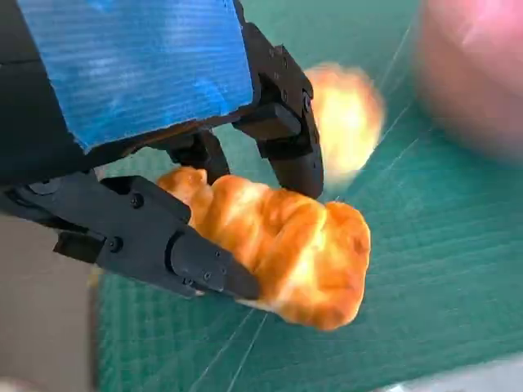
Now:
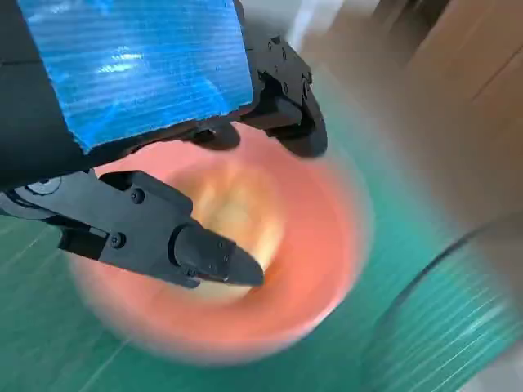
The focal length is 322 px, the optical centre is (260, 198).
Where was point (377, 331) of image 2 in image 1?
out of view
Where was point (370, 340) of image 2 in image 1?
out of view
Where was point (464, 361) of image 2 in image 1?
out of view
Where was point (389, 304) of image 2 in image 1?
out of view
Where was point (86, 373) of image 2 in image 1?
[389, 167]
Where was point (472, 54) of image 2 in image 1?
out of view
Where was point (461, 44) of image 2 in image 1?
out of view
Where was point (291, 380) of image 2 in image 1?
out of view
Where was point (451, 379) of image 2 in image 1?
out of view
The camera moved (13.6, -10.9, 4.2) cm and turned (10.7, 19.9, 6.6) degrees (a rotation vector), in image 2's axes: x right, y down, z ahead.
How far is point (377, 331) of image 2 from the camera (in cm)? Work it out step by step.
Same point in image 1: out of view, so can't triangulate
Estimated depth ≈ 31.5 cm
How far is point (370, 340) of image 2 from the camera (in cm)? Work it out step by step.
Same point in image 1: out of view, so can't triangulate
Estimated depth ≈ 30.6 cm
